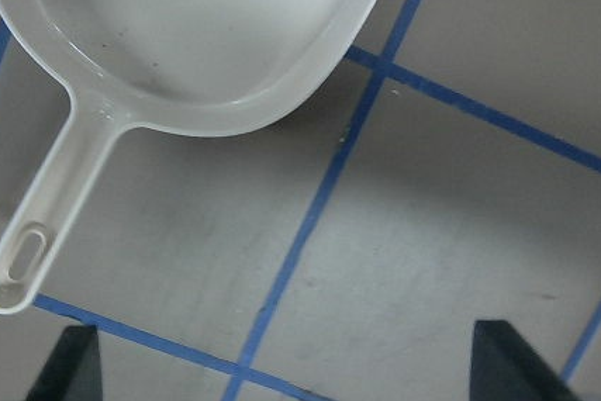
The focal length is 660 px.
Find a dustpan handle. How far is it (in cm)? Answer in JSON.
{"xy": [19, 265], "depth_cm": 38.2}
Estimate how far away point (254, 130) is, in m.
0.410
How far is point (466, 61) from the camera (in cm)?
45.0
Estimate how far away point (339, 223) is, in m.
0.464
